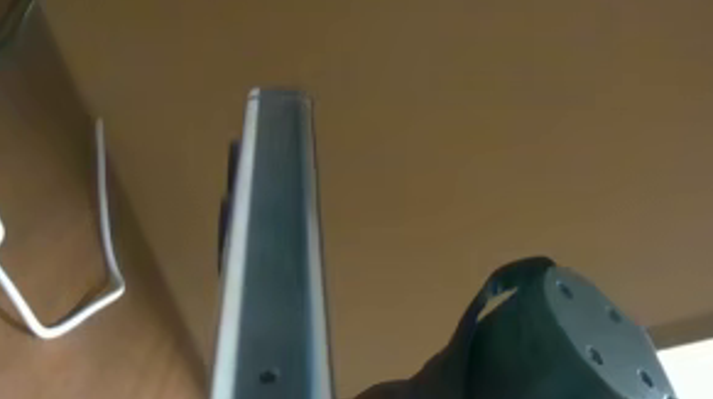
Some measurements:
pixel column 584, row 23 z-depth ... 902 millimeters
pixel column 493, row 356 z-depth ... 268 millimeters
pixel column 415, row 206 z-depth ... 965 millimeters
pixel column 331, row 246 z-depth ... 985 millimeters
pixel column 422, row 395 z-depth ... 294 millimeters
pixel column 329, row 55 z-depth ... 929 millimeters
